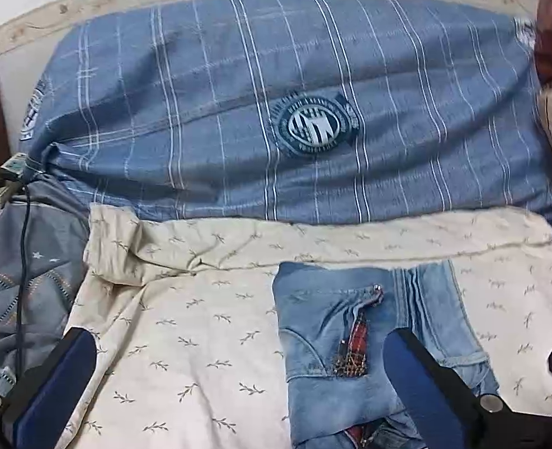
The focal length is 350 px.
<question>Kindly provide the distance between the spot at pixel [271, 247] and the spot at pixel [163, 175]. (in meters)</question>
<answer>0.208 metres.</answer>
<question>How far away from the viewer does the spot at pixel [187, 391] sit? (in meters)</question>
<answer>0.310 metres.</answer>
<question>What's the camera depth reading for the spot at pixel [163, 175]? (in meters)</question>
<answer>0.528 metres.</answer>
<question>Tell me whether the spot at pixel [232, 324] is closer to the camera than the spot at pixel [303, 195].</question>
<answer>Yes.</answer>
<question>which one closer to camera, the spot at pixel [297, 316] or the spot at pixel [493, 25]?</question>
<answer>The spot at pixel [297, 316].</answer>
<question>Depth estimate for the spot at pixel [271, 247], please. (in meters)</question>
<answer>0.541 metres.</answer>
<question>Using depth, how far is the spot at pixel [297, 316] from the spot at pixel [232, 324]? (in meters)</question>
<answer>0.117 metres.</answer>
